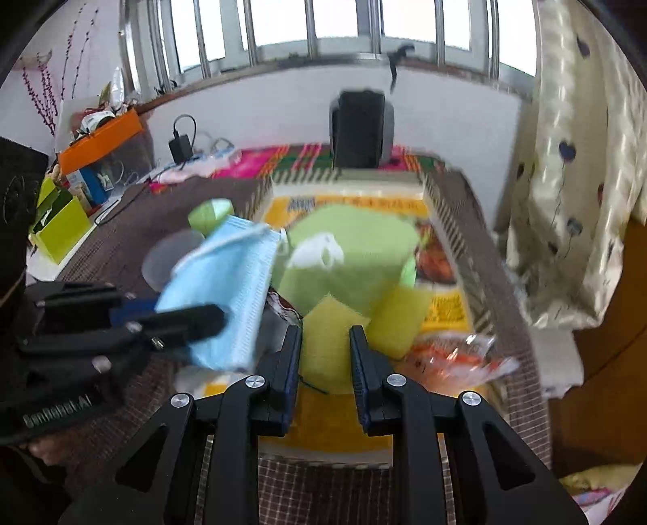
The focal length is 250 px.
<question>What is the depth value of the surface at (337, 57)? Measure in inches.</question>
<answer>15.3 inches</answer>
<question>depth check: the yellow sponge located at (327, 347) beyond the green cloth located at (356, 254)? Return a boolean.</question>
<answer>false</answer>
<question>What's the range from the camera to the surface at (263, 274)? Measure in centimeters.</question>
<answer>13.7 centimeters</answer>
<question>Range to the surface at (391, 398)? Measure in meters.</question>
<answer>0.073 meters</answer>
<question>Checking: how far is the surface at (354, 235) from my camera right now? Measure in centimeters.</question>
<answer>17.5 centimeters</answer>
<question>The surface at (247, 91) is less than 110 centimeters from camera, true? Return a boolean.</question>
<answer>true</answer>
